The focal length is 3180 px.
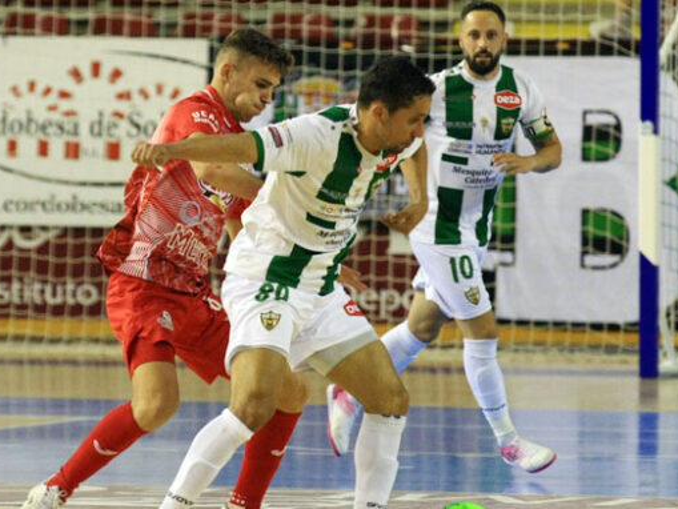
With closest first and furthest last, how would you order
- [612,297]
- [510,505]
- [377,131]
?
[377,131], [510,505], [612,297]

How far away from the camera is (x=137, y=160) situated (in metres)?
8.88

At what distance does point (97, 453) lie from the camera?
1052 centimetres

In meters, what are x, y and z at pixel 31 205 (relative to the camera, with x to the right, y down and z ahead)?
(-2.91, -0.46, 30.08)

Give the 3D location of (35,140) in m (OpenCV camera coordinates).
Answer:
(-2.88, -1.08, 30.19)

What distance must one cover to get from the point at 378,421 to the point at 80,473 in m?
1.24

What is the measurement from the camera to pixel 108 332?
3031 cm

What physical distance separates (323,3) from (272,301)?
21.4 metres

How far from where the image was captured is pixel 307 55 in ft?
97.8

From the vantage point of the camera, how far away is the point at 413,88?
373 inches

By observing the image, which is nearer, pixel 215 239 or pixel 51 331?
pixel 215 239

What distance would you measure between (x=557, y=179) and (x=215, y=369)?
59.1 feet

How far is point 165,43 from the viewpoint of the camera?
3013 cm

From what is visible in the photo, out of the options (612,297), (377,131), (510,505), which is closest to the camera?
(377,131)

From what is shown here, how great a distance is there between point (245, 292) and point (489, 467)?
4.65 m

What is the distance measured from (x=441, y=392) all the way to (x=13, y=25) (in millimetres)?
9957

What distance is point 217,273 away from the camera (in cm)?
2983

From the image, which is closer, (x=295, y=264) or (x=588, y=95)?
(x=295, y=264)

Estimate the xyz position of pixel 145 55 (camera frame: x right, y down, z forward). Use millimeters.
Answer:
(-1830, -1886, 30142)

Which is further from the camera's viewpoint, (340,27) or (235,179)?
(340,27)

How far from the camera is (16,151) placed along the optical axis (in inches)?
1190

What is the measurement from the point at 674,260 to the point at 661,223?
1644mm

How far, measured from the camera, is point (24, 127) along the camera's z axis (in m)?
30.3
